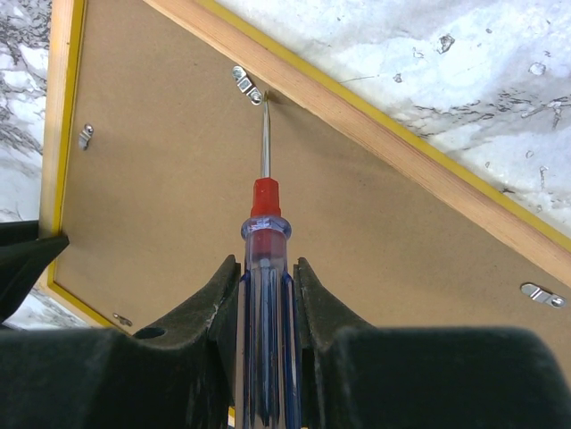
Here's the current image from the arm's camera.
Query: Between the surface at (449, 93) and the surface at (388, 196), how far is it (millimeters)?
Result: approximately 61 mm
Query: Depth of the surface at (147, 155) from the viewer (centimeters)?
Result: approximately 24 cm
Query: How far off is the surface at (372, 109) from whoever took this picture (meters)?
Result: approximately 0.18 m
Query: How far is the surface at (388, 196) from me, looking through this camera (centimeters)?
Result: approximately 20 cm
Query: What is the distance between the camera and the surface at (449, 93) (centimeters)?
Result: approximately 17 cm
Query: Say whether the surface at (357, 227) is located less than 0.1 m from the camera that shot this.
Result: nope
